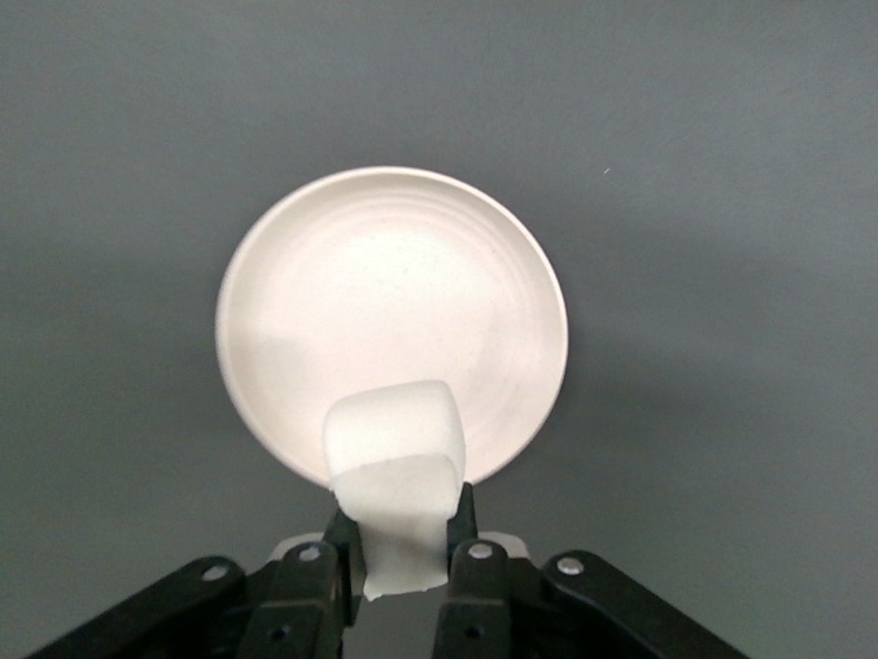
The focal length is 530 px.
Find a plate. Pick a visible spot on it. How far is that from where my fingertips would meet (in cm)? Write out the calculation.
Where the fingertips would meet: pixel (409, 536), depth ≈ 16.4 cm
Plate: pixel (386, 275), depth ≈ 31.7 cm
Forward = object depth − fingertip depth = 31.7 − 16.4 = 15.3 cm
Right of the fingertips ≈ -2.4 cm
Down from the fingertips ≈ -9.8 cm
Total distance = √(forward² + right² + down²) = √(15.3² + (-2.4)² + (-9.8)²) = 18.3 cm
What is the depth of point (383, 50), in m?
0.288
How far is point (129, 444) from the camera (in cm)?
35.4
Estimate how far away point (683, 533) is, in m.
0.374
